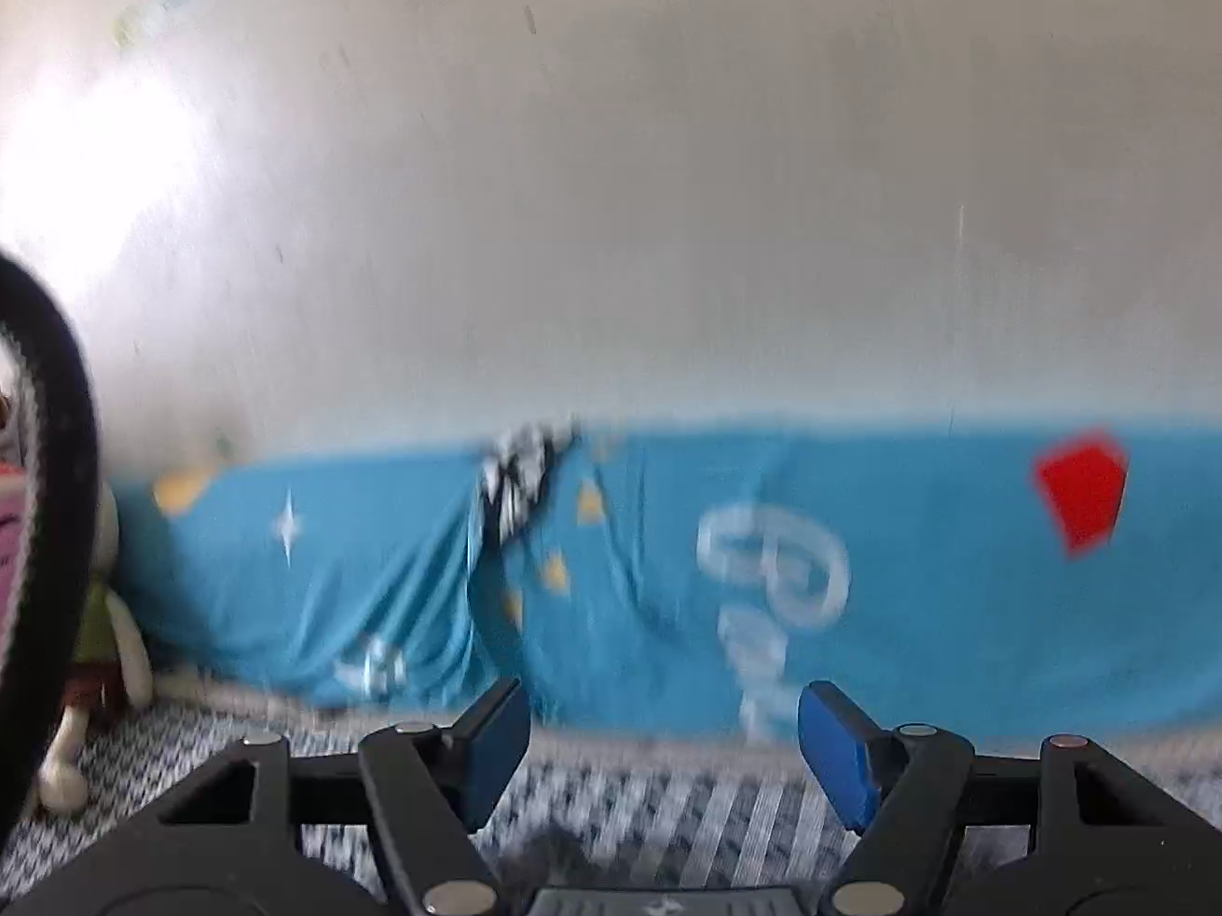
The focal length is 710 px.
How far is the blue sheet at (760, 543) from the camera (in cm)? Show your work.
Physical size ~ 16.2 cm
Edge pixels: (760, 431), (762, 734)
Size in pixels = sqrt((762 - 760)**2 + (734 - 431)**2) = 303 px
Distance from the camera = focal length * physical size / size in pixels = 710 * 16.2 / 303 = 38.0 cm
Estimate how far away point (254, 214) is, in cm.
47.6
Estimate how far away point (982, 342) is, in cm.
36.8
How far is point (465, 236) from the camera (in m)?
0.435
